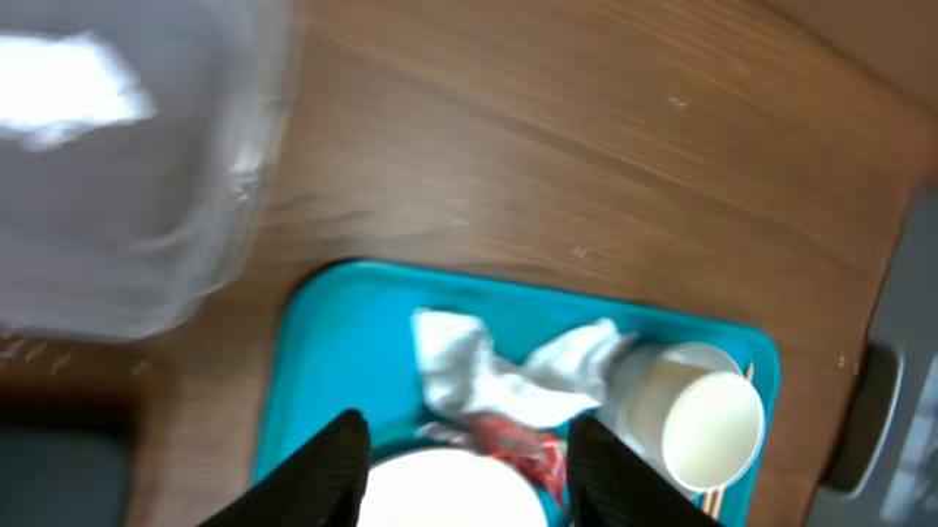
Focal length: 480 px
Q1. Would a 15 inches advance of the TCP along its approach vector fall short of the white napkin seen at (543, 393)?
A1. no

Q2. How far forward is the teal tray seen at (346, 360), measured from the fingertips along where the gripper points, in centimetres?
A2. around 17.7 centimetres

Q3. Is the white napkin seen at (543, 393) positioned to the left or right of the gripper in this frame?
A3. right

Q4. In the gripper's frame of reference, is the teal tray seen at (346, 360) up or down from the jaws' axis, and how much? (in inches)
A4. 4.6 inches down

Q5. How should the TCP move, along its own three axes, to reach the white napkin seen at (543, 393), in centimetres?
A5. 4.6 centimetres right, 13.1 centimetres down and 16.2 centimetres forward

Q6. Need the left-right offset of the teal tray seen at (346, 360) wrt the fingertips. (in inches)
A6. 3.1 inches left

